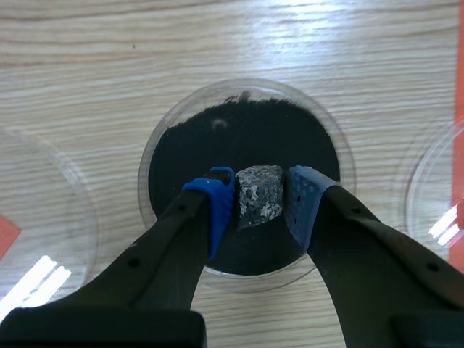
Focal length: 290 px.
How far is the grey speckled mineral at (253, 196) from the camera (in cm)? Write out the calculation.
Actual span ≈ 2.3 cm
Endpoints: (236, 197), (282, 196)
Span in pixels = √((282 − 236)² + (197 − 196)²) = 46 px
Depth = focal length × actual span ÷ span in pixels = 290 × 2.3 ÷ 46 = 14.5 cm
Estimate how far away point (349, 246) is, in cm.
9.7
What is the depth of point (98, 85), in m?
0.121
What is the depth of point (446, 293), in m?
0.064
